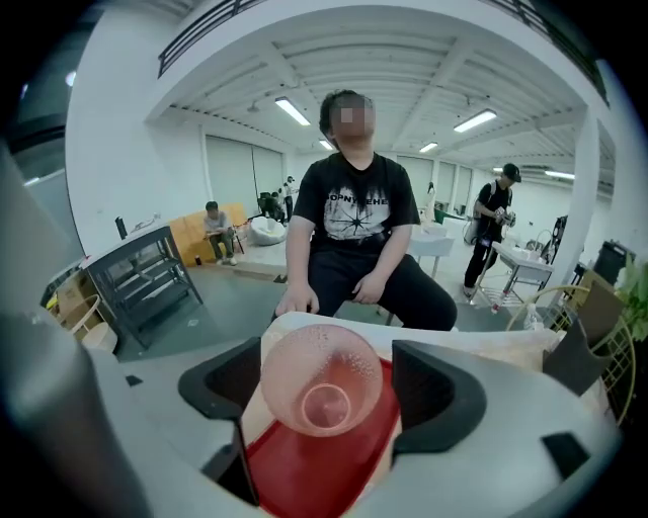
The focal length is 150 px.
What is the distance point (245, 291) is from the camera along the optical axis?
1.44 metres

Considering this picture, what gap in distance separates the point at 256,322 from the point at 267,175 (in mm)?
4258

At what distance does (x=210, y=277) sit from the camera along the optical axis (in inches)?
66.27

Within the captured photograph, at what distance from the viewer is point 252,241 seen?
314.0 centimetres

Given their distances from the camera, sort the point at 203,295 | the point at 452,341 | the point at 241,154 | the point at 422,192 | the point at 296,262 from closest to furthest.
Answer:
the point at 452,341
the point at 296,262
the point at 203,295
the point at 241,154
the point at 422,192

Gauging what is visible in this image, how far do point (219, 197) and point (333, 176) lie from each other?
3240 millimetres

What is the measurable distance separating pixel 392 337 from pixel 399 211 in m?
0.51

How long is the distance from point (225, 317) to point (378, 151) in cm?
606.6

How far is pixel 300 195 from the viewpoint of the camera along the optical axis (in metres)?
0.56

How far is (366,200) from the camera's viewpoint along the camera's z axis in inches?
21.16

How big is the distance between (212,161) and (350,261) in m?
3.51

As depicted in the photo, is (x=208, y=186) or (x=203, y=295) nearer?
(x=203, y=295)

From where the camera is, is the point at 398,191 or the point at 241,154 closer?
the point at 398,191

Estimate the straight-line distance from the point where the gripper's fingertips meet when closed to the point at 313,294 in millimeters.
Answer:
337

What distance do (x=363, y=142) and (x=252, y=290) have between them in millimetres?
1499

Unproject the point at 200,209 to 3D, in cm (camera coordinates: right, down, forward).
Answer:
(-226.0, -99.4, 227.1)

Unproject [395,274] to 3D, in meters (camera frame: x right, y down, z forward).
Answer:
(0.255, 0.038, 0.520)

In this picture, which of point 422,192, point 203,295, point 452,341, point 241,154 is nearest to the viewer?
point 452,341

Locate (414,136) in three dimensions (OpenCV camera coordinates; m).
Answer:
(2.407, -3.422, 3.019)

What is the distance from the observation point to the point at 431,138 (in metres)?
2.88

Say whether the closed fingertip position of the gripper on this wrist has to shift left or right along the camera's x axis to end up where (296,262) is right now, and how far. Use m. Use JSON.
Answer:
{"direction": "left", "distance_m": 0.084}

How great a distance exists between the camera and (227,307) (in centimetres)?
122.1

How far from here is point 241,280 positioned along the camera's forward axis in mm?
1637

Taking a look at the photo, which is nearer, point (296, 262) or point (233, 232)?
point (296, 262)

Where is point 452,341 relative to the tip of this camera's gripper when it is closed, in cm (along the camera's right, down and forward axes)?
(20.3, 6.6, 7.3)

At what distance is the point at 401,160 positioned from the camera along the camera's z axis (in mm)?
4246

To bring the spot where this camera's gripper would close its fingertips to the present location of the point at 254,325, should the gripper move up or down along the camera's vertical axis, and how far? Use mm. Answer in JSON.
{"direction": "down", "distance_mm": 408}
